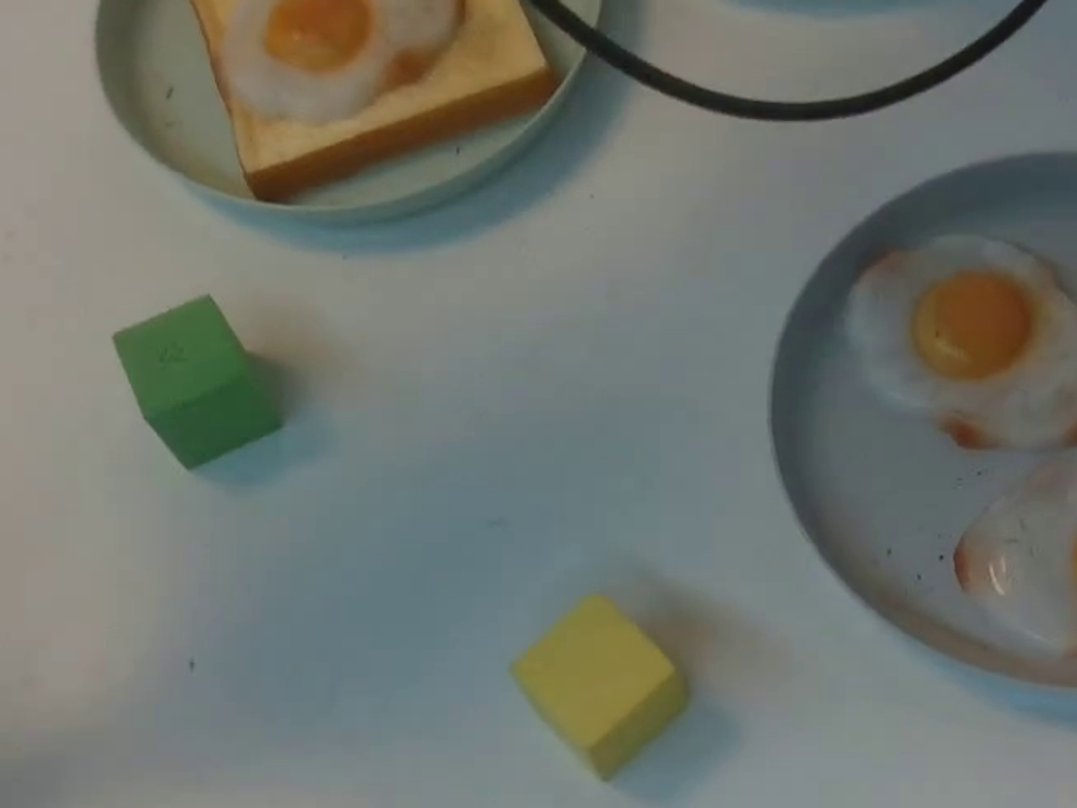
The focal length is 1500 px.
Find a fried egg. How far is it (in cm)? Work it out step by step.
Position in the image: (343, 24)
Endpoints: (224, 41), (449, 41)
Size in pixels = 449 - 224 = 225 px
Physical size ~ 8.5 cm
Distance = focal length * physical size / size in pixels = 1500 * 8.5 / 225 = 56.7 cm
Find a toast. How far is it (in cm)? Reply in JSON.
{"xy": [490, 81], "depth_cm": 54.5}
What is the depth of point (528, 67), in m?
0.546
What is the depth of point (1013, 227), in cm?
53.3
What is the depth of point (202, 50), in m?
0.584
